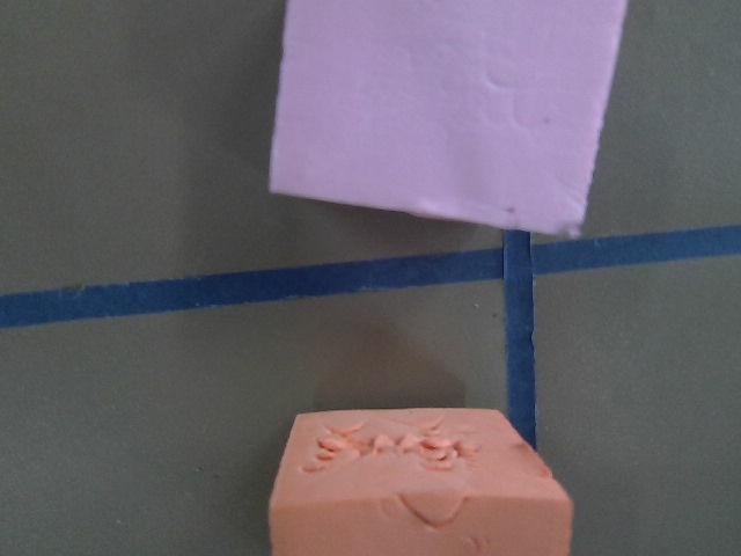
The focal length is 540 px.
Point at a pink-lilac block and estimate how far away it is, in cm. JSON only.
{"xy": [447, 105], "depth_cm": 10.3}
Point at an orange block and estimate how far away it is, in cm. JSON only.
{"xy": [422, 497], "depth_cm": 11.2}
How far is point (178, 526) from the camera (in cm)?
17.4
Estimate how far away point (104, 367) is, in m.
0.162
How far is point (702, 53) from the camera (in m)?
0.165
